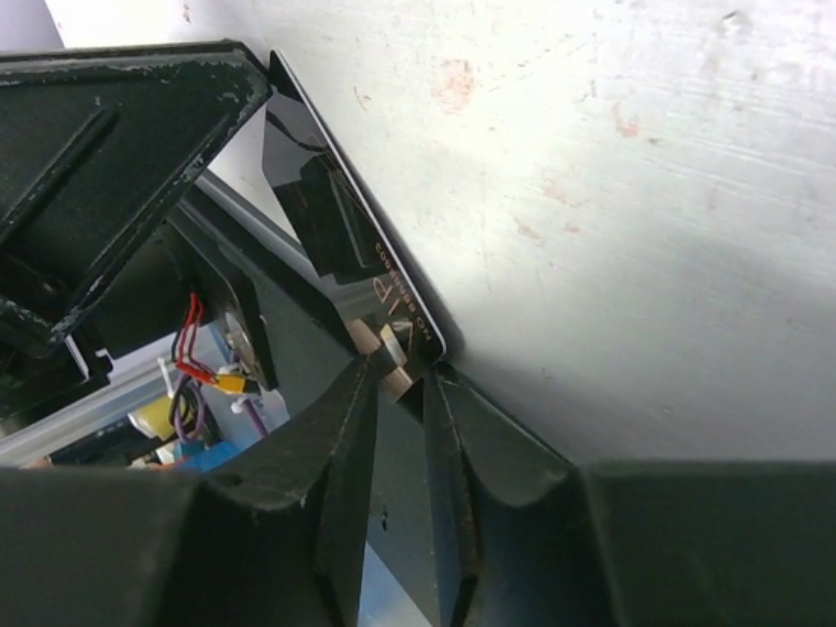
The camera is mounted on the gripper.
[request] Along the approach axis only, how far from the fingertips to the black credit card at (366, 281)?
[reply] 21 millimetres
